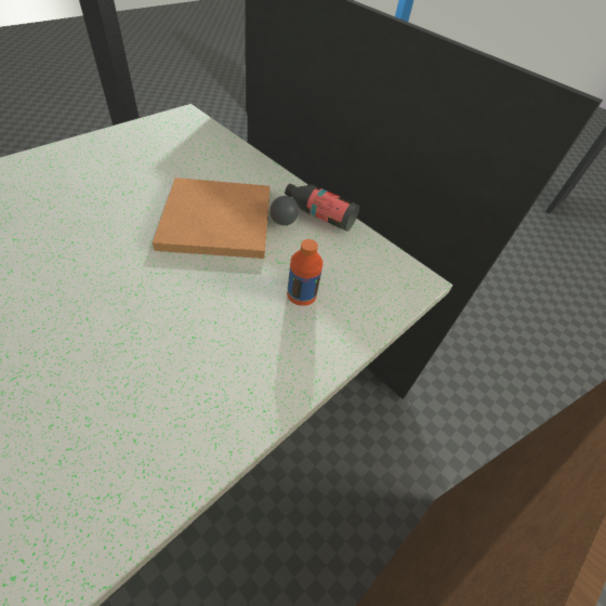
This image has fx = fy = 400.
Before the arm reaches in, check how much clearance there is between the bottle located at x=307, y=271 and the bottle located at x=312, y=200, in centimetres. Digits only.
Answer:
18.0
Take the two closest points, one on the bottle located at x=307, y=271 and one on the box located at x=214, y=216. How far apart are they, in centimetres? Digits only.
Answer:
9.3
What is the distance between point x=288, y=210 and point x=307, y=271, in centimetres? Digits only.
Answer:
23.0
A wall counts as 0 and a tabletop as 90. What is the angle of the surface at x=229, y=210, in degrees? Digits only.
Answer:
90
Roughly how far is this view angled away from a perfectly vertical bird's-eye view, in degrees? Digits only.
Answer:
40
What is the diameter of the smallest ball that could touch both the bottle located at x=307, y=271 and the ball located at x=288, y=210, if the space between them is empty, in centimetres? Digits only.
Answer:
16.1
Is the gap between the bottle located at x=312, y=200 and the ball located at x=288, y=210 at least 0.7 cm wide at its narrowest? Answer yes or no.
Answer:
yes
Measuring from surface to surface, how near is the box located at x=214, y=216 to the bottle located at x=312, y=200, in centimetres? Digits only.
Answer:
3.7
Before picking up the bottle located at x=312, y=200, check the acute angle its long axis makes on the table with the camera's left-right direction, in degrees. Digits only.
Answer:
31
